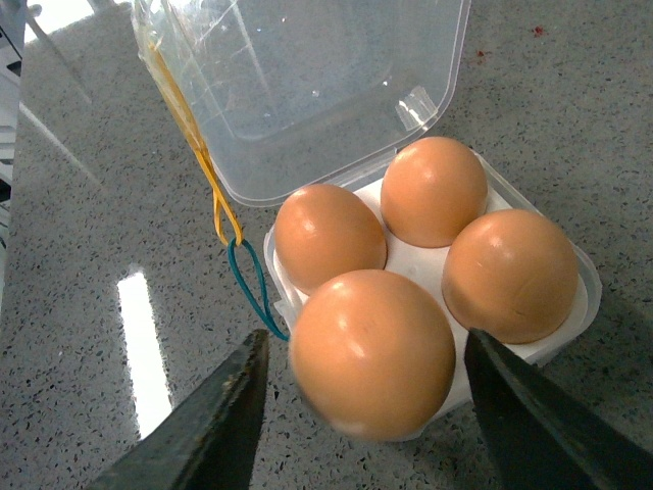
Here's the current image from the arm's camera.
depth reading for the box at column 582, row 307 = 12.6 centimetres.
depth of the egg at column 372, row 352 = 8.8 centimetres.
depth of pixel column 47, row 406 = 18.6 centimetres.
measured depth of pixel column 468, row 300 = 12.5 centimetres.
closer to camera (pixel column 394, row 320 vs pixel column 41, row 469) = Pixel column 394, row 320.
true distance pixel column 394, row 320 to the egg at column 372, row 352 = 0.9 centimetres.
proximity winner pixel column 219, row 329 vs pixel column 73, row 150 = Pixel column 219, row 329.
pixel column 167, row 263 range from camera = 21.9 centimetres.
